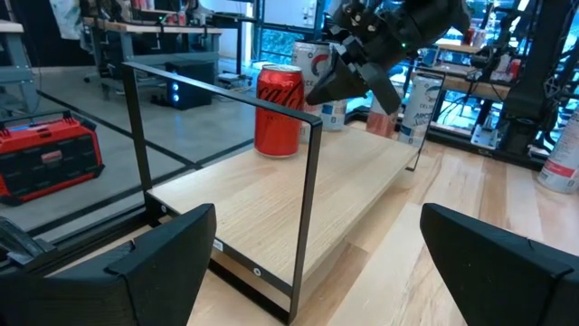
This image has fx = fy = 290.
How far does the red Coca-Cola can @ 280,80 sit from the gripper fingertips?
The fingertips are 29.5 cm from the red Coca-Cola can @ 280,80.

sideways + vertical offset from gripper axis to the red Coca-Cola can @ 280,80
The alignment correction needed for the red Coca-Cola can @ 280,80 in the gripper frame is 2.5 cm left and 3.1 cm up.

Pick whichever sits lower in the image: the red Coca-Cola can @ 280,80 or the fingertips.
In the image, the fingertips appear lower than the red Coca-Cola can @ 280,80.

